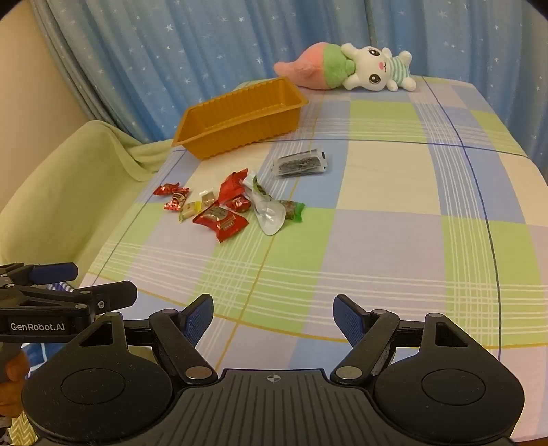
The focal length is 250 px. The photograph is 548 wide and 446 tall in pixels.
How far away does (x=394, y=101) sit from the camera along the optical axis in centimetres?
49.2

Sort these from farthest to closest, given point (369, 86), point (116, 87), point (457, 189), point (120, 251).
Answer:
point (116, 87)
point (369, 86)
point (120, 251)
point (457, 189)

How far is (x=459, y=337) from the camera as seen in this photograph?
0.064 metres

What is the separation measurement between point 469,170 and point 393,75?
0.348 meters

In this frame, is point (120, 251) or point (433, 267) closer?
point (433, 267)

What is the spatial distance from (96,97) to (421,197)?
1.564 metres

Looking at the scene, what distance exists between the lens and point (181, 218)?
0.407 m

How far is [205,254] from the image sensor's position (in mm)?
352

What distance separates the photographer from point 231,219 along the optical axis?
0.355m

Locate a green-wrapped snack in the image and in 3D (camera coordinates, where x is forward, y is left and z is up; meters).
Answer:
(295,209), at (0.343, -0.029, 0.037)

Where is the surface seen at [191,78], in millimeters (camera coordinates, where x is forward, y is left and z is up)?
(883, 342, 664)

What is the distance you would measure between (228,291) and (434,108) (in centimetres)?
56.2

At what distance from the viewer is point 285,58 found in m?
0.750

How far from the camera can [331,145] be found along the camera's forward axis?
0.434 m

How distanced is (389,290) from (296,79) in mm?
604

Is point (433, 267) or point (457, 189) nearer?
point (433, 267)

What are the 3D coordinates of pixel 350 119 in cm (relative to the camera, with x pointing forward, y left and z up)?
(47.5, -15.8, 24.4)

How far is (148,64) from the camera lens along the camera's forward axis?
89.6 centimetres
